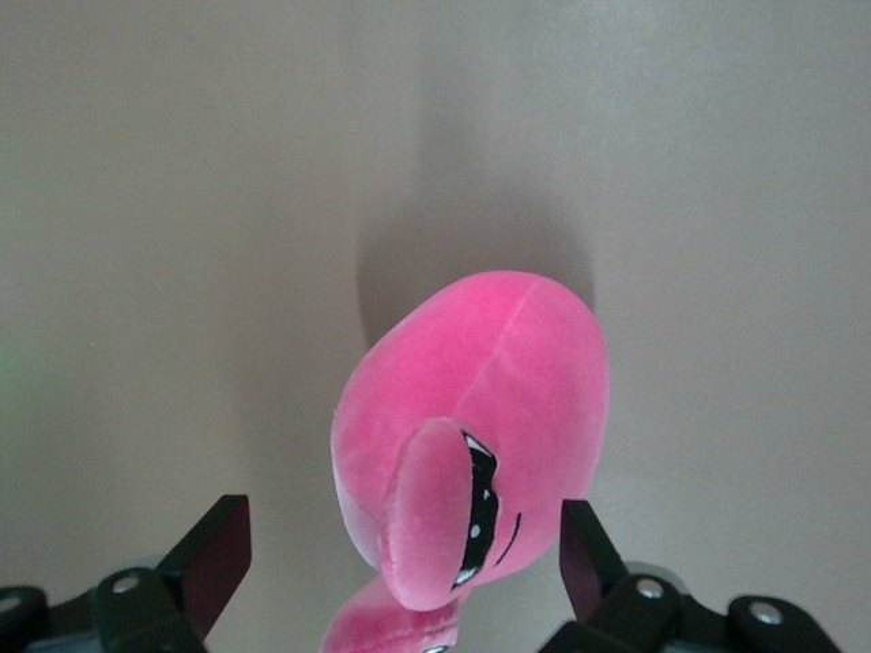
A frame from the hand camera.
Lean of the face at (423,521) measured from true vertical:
55 deg
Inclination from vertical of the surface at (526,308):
33 deg
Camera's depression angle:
70 deg
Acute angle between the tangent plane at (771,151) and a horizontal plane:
0 deg
